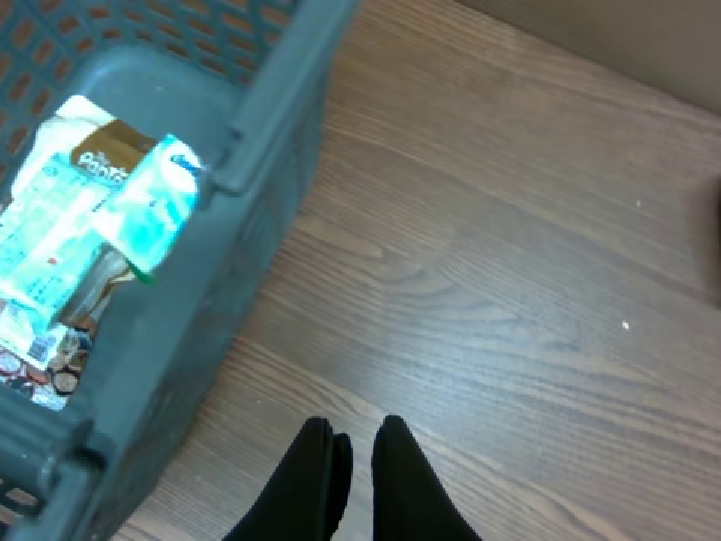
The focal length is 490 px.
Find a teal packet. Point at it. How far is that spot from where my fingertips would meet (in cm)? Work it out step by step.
Where the fingertips would meet: at (337, 444), depth ≈ 9.5 cm
Teal packet: at (138, 220), depth ≈ 29.1 cm
Ahead = object depth - fingertip depth = 29.1 - 9.5 = 19.6 cm
Right of the fingertips ≈ -12.0 cm
Down from the fingertips ≈ -6.4 cm
Total distance = sqrt(ahead^2 + right^2 + down^2) = sqrt(19.6^2 + (-12.0)^2 + (-6.4)^2) = 23.9 cm
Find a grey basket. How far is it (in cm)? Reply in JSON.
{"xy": [202, 68], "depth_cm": 41.0}
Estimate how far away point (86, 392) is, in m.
0.38
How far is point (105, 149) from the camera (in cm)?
39.8
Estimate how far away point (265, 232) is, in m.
0.30
